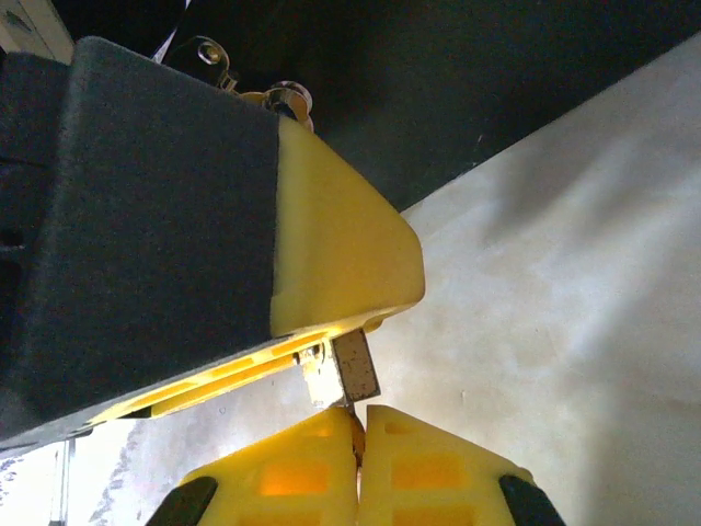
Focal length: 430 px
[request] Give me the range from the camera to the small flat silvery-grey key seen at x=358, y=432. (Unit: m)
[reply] The camera is 0.079 meters from the small flat silvery-grey key seen at x=358, y=432.
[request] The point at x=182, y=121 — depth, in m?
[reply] About 0.064 meters.
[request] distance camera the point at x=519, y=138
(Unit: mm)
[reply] It's about 120 millimeters away.
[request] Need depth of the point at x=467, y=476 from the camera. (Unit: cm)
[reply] Around 6.4 centimeters.
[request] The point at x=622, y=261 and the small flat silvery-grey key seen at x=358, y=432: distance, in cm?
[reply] Just about 6.3 centimeters.
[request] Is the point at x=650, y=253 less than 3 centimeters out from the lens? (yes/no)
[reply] No.
